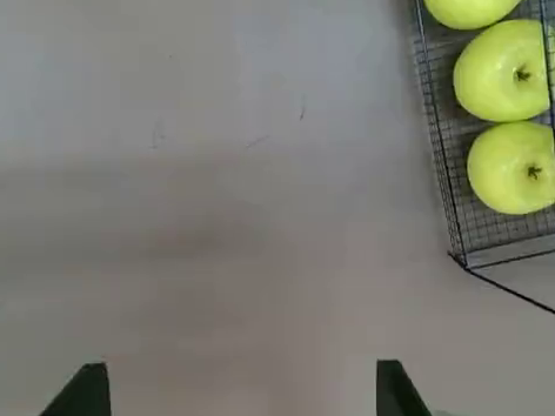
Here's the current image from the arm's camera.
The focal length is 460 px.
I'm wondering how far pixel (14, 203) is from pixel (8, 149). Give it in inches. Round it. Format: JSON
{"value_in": 3}
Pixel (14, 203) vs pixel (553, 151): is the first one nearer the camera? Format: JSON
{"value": false}
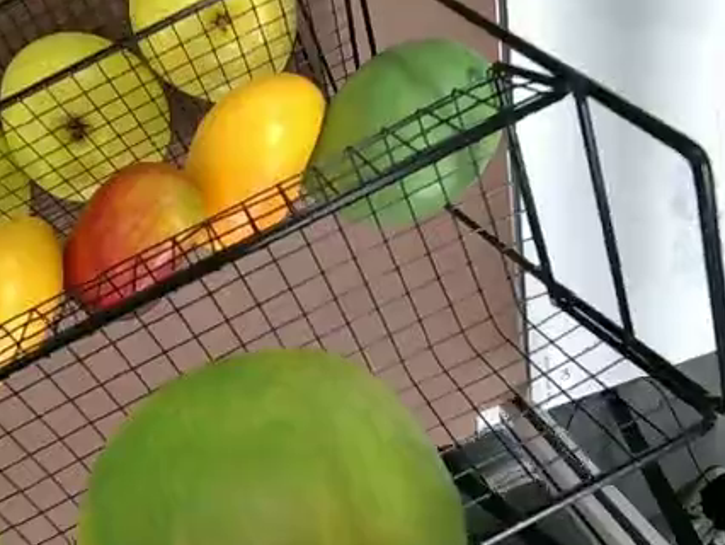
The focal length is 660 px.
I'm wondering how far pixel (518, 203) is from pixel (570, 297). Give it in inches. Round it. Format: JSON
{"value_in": 17}
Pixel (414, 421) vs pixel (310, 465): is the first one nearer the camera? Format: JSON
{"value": false}
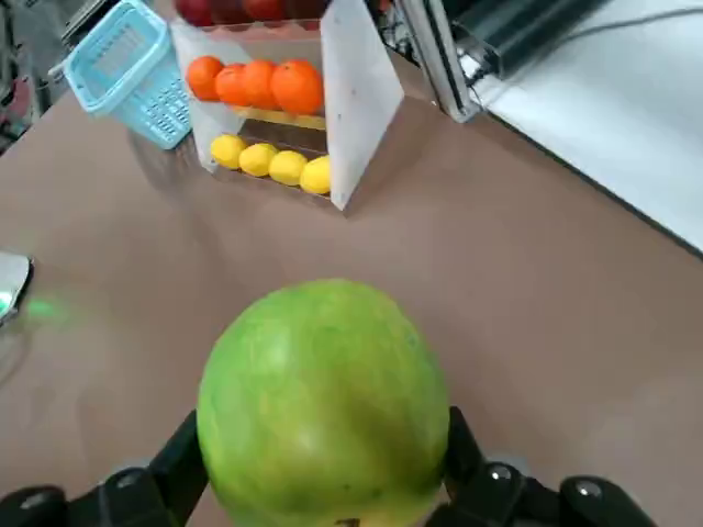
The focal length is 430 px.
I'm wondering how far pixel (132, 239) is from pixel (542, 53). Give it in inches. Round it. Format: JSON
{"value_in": 33}
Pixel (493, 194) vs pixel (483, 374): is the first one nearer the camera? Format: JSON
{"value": false}
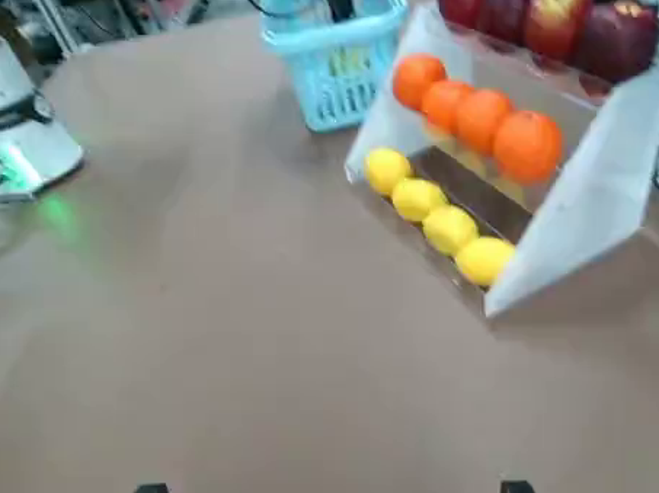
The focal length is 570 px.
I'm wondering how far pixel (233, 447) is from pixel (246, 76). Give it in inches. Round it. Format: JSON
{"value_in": 35}
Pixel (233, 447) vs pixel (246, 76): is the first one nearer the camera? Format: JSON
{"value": true}
